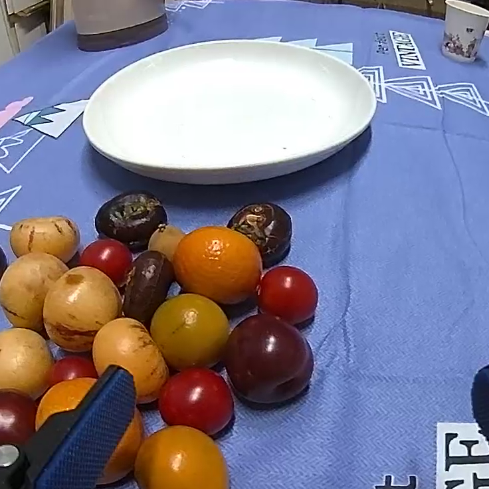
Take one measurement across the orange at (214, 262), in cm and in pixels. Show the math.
True span ≈ 4.6 cm
Edges: (175, 249), (260, 278)
Apparent span = √((260 − 175)² + (278 − 249)²) = 90 px
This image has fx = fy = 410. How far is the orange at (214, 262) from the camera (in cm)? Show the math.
Depth = focal length × true span / apparent span = 410 × 4.6 / 90 = 21.0 cm
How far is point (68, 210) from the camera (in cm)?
27.0
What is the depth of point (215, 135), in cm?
32.9
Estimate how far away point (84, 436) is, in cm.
7.7
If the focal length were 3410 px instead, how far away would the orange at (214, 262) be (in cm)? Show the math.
Depth = focal length × true span / apparent span = 3410 × 4.6 / 90 = 174.3 cm
